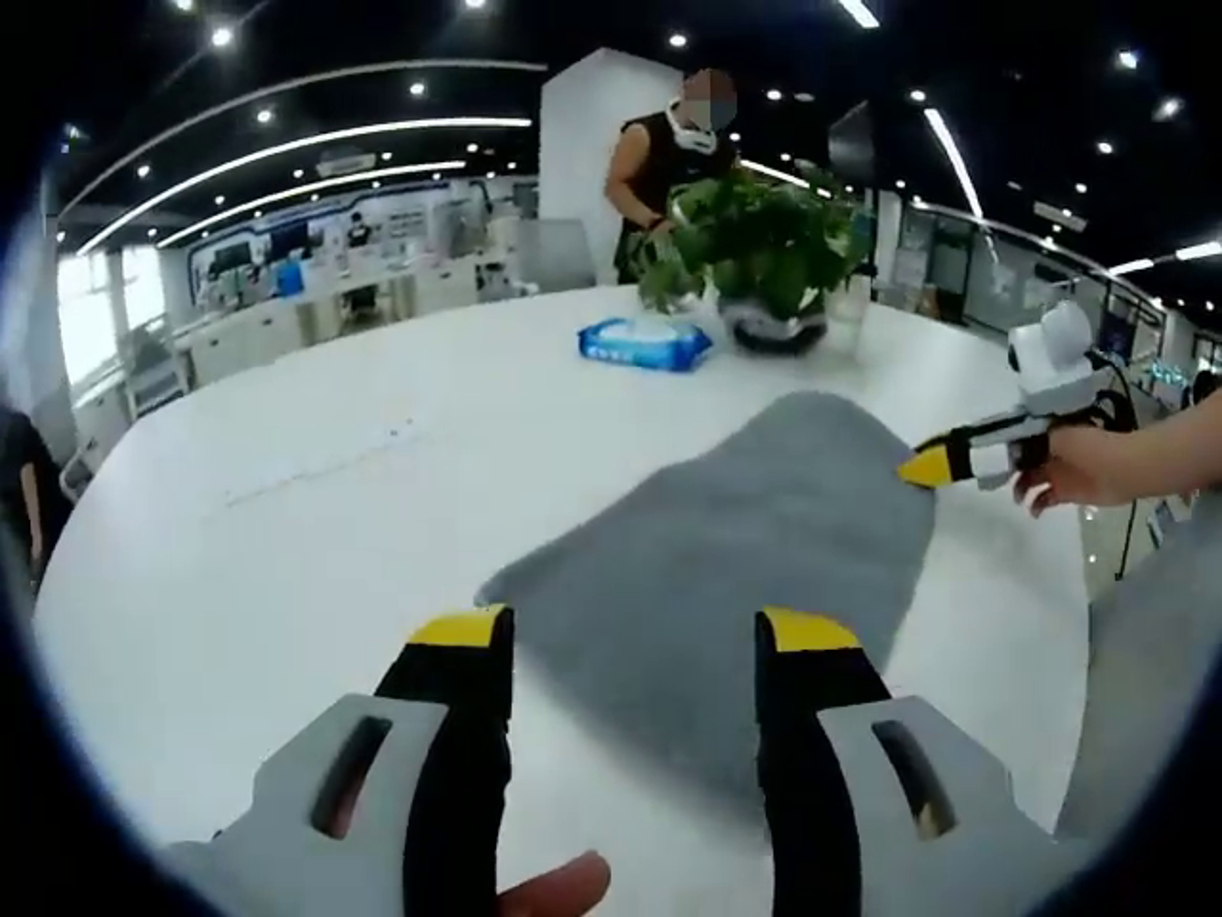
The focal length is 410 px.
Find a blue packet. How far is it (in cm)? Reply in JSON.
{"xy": [652, 342], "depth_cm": 50.5}
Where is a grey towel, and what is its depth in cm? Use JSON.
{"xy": [795, 516], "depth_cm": 23.4}
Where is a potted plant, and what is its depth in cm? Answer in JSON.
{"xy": [778, 247], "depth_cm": 47.1}
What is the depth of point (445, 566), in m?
0.217
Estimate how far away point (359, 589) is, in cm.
19.1
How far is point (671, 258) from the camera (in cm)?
54.8
